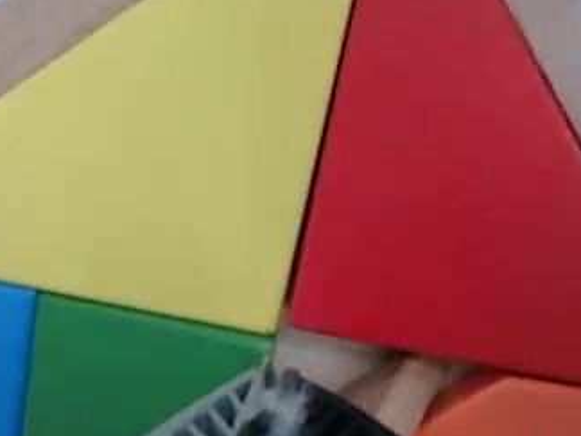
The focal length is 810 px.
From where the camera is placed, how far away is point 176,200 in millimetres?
117

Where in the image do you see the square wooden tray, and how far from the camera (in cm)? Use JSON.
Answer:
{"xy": [560, 11], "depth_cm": 11.1}

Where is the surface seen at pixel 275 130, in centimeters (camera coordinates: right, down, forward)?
(-0.2, -1.2, 11.5)

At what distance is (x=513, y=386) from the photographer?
0.123 meters

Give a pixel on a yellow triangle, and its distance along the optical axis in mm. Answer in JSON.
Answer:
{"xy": [137, 146], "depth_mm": 116}

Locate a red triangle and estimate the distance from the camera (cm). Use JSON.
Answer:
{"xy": [456, 178], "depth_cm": 11.6}

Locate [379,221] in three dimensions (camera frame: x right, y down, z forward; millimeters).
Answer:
(13, 1, 117)

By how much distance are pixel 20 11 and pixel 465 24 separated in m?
0.061

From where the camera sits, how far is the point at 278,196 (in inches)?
4.59

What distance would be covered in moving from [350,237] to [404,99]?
0.070ft

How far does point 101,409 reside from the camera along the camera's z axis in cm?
12.6

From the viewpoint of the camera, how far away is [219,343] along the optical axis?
0.399ft

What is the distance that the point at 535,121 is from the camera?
114 millimetres

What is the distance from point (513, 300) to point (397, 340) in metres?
0.018

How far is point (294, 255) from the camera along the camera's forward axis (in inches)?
4.72

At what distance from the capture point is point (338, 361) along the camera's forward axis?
0.417 feet
